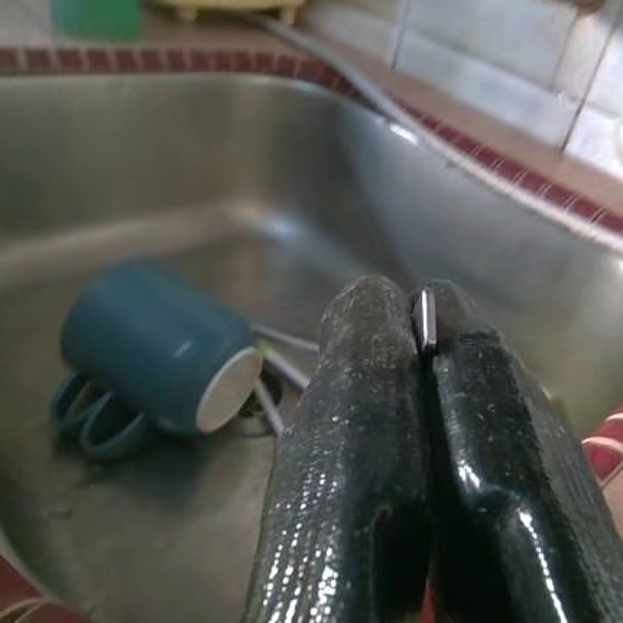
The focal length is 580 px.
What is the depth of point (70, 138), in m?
0.42
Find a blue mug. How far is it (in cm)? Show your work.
Location: (159, 356)
Endpoints: (92, 456), (199, 291)
Span in pixels = √((199 − 92)² + (456 − 291)²) = 197 px
Real span ≈ 10.9 cm
Depth = focal length × real span / span in pixels = 580 × 10.9 / 197 = 32.1 cm
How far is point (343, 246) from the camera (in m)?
0.50
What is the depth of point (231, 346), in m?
0.33
